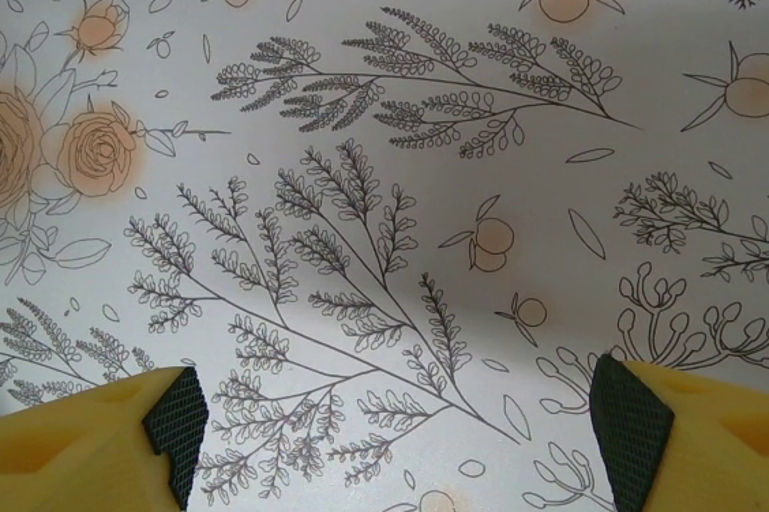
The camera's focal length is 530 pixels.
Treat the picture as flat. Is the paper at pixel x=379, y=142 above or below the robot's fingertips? above
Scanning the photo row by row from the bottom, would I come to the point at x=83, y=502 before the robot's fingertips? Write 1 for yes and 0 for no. 1
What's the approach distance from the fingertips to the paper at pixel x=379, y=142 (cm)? 6.2 centimeters
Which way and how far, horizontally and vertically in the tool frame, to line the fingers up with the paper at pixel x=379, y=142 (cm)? left 0.4 centimeters; up 2.3 centimeters
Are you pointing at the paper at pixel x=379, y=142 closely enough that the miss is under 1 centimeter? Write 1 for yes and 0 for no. 0
